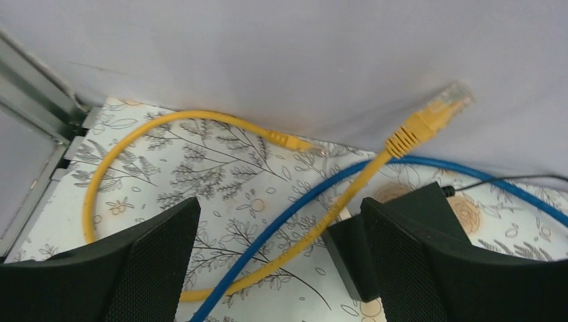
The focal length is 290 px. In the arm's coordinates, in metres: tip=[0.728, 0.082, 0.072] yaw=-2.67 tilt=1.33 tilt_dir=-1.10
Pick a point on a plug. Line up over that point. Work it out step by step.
Plug: pixel (442, 106)
Going straight down, the gripper lands at: (280, 220)
Offset right in the image ~ 0.073 m
Offset up in the image ~ 0.033 m
Image right, in the arm's axes = (cos(yaw), sin(yaw)) = (cos(-2.67), sin(-2.67)) = (-0.891, -0.454)
Image up, in the arm's axes = (-sin(yaw), cos(yaw)) = (0.454, -0.891)
Move = offset right * image right + offset up * image up = 0.073 * (-0.891, -0.454) + 0.033 * (0.454, -0.891) = (-0.050, -0.063) m
Target = tip + move = (0.728, 0.082) + (-0.050, -0.063) = (0.678, 0.019) m
Length of the move = sqrt((-0.050)**2 + (-0.063)**2) = 0.080 m
Lined up before moving (within 0.02 m)? 0.080 >= 0.02, so no
